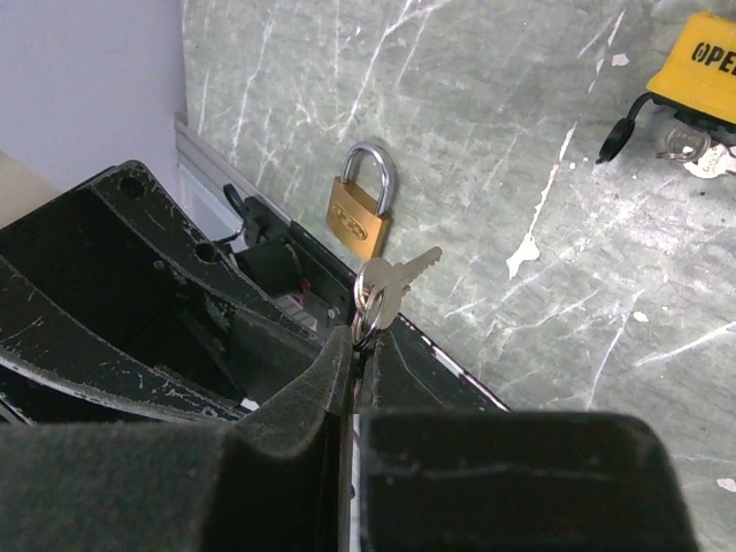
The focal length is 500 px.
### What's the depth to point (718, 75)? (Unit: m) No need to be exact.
Roughly 0.20 meters from the viewpoint.

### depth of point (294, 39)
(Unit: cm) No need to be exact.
Close to 44 centimeters.

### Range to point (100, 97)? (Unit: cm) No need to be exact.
About 61 centimeters.

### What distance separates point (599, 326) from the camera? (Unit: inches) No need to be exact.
12 inches or so.

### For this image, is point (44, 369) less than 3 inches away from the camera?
No.

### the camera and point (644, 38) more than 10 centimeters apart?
Yes.

